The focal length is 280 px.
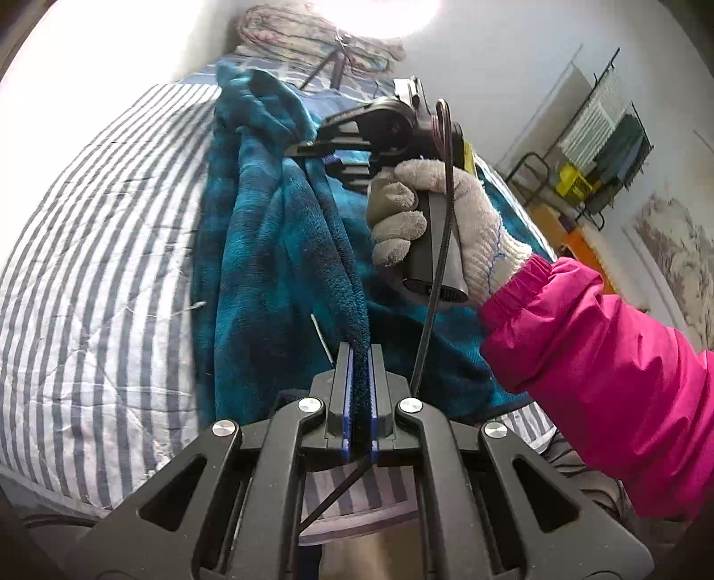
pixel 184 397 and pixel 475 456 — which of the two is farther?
pixel 184 397

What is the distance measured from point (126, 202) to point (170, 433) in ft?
0.782

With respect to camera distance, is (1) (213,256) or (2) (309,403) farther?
(1) (213,256)

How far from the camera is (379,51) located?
1.007 meters

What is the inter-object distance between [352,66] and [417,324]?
4.599 feet

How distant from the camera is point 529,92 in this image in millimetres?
1760

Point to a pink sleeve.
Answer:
[593,352]

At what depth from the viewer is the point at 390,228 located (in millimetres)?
200

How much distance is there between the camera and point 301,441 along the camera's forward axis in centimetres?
6.8

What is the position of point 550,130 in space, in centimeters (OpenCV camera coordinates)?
(213.9, -169.3, 212.3)

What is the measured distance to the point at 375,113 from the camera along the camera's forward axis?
19.8cm

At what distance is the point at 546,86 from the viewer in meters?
1.670

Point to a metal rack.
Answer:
(595, 84)

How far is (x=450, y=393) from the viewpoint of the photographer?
22.2 centimetres

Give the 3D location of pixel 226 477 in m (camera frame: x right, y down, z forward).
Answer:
(-0.034, 0.050, 0.052)

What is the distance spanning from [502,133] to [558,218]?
1.011 metres

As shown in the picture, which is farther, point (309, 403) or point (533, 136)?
point (533, 136)

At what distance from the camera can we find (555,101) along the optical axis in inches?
71.33

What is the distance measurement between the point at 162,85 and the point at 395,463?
743 millimetres
